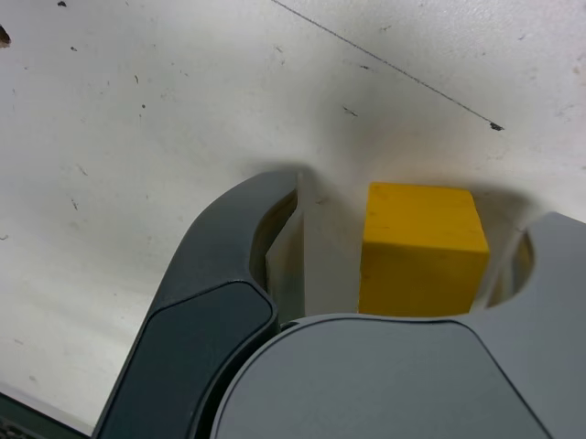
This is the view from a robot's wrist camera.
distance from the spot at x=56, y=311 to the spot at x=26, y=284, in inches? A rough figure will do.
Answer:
Around 1 inch
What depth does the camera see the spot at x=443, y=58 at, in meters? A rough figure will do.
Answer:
Around 0.11 meters
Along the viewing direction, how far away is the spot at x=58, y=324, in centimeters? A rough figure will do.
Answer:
Around 26 centimeters
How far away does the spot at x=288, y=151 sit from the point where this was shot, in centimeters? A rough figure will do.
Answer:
Around 14 centimeters
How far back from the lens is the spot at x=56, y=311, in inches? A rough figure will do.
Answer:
Around 10 inches
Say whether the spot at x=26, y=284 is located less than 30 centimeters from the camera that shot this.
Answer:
Yes
